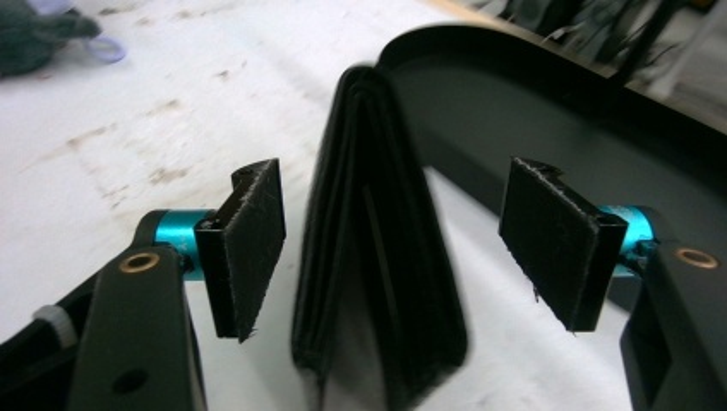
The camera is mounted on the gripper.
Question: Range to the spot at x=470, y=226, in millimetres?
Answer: The z-distance from the camera to the spot at x=470, y=226 is 217 mm.

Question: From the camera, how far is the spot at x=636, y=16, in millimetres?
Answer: The picture puts the spot at x=636, y=16 at a depth of 1387 mm.

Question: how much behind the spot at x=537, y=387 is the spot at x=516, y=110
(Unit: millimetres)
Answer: The depth gap between the spot at x=537, y=387 and the farther spot at x=516, y=110 is 125 mm.

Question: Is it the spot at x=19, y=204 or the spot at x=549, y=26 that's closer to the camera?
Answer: Comparing the spot at x=19, y=204 with the spot at x=549, y=26, the nearer to the camera is the spot at x=19, y=204.

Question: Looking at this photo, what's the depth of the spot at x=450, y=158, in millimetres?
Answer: From the viewpoint of this photo, the spot at x=450, y=158 is 224 mm away.

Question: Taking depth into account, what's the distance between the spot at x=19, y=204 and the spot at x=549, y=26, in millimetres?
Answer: Going straight from the spot at x=19, y=204 to the spot at x=549, y=26 covers 1523 mm.

